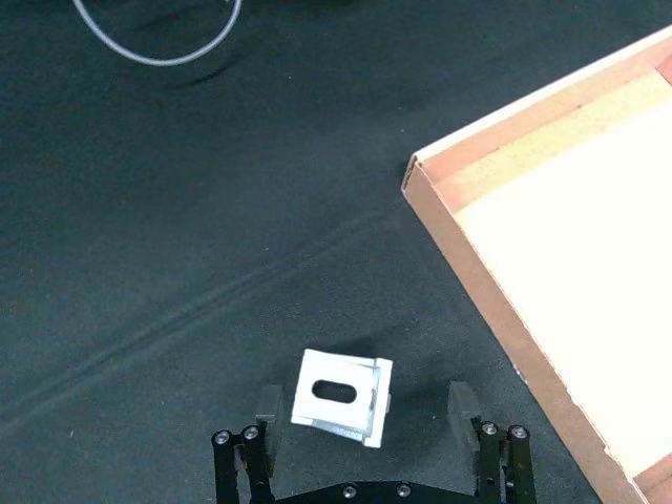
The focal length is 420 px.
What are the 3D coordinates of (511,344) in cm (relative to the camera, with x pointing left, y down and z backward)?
(-8.7, 4.5, -20.2)

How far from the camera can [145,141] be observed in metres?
0.243

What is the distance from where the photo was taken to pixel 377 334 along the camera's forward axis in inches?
8.51

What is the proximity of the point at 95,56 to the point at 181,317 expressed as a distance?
0.584 ft

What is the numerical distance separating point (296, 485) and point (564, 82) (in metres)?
0.247

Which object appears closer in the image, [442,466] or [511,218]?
[442,466]

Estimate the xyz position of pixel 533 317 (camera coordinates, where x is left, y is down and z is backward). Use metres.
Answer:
(-0.107, 0.035, -0.221)

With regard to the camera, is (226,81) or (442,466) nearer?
(442,466)

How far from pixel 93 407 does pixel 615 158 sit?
324 millimetres

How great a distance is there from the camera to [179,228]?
0.229m

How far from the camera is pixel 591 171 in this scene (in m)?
0.248

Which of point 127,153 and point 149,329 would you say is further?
point 127,153

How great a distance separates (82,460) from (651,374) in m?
0.289

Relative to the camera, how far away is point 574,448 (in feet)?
0.634

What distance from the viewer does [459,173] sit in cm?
24.4

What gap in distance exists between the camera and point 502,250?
23.1 cm

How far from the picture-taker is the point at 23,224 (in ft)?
0.743
